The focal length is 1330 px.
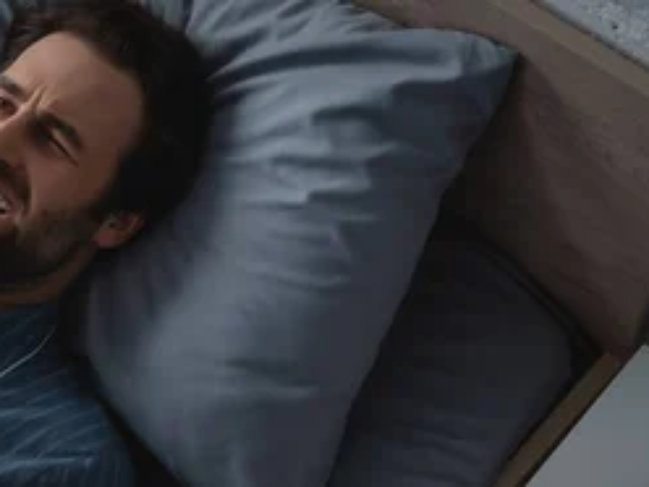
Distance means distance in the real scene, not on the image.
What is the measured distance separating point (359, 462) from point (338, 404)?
0.08 meters

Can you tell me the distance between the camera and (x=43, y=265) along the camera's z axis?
118cm

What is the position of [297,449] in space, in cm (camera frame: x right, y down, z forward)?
(-2, 17, 112)

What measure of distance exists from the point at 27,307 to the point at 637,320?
22.5 inches

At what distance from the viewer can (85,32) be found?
124cm

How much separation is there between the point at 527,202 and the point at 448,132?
0.43 feet

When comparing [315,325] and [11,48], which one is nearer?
[315,325]

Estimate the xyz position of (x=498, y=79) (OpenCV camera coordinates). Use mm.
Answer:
(154, -145, 1203)

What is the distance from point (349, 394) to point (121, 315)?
0.22m

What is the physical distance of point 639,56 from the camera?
3.94ft

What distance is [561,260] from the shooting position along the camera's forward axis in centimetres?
130

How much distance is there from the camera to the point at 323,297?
1.14 meters

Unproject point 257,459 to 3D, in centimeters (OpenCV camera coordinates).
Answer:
(-6, 18, 112)

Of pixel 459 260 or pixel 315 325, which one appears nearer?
pixel 315 325

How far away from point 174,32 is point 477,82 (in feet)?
1.00

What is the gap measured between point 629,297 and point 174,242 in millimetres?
426

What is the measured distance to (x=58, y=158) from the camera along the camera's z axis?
1.16 m

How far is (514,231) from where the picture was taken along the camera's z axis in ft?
4.30

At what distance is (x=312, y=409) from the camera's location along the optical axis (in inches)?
44.4

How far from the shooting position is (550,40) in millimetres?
1173
